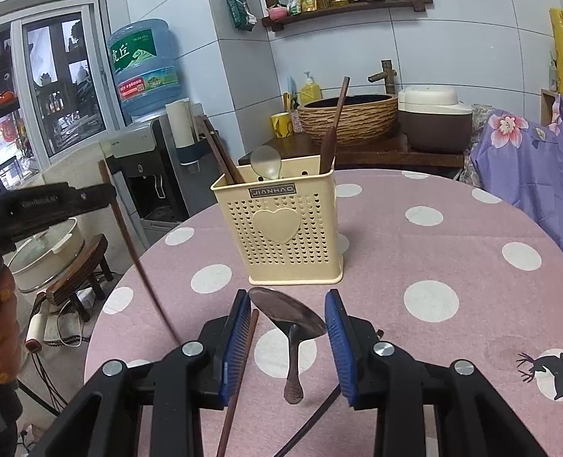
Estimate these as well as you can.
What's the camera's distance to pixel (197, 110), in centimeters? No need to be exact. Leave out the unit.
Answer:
102
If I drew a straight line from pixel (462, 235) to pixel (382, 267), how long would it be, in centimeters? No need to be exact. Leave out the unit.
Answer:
16
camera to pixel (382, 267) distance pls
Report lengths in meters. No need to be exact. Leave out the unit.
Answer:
0.36
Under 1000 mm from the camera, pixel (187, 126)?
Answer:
yes
